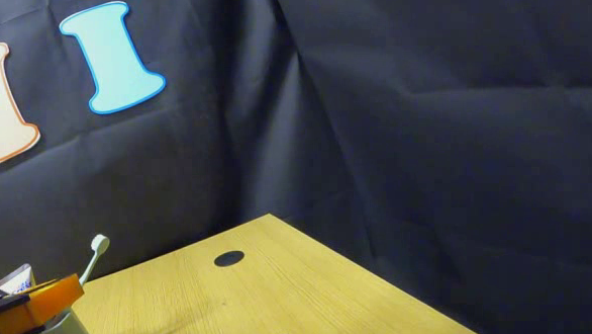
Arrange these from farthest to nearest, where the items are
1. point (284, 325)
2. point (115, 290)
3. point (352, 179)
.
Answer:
point (352, 179)
point (115, 290)
point (284, 325)

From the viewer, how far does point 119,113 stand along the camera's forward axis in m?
0.604

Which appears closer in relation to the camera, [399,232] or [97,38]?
[97,38]

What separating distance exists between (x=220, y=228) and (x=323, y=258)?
343 millimetres

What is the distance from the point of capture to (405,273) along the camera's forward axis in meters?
0.840

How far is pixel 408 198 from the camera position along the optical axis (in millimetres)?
760

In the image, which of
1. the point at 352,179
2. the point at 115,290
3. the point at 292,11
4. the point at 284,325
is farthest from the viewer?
the point at 352,179

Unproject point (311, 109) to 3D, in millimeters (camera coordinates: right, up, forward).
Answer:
(45, 162, 811)

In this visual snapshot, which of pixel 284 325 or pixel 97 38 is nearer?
pixel 284 325

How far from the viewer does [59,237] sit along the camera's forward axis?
1.744 feet

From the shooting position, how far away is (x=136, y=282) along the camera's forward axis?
491 mm

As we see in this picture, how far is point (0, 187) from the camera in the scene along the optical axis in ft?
1.523

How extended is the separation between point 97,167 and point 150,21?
40.7 cm

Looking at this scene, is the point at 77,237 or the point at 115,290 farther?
the point at 77,237

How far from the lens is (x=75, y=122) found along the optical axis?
1.831 feet

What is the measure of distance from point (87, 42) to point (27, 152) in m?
0.315

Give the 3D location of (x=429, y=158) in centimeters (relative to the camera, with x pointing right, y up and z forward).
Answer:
(30.4, 3.0, 68.6)

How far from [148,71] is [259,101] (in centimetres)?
26.6

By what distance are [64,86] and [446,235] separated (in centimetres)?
94.6

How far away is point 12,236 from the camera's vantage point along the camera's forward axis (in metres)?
0.474

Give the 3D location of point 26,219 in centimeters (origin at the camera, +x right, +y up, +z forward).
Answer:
(-55.2, -11.0, 49.4)

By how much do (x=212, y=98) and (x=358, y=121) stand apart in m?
0.345

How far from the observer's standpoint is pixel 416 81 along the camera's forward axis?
0.642 meters
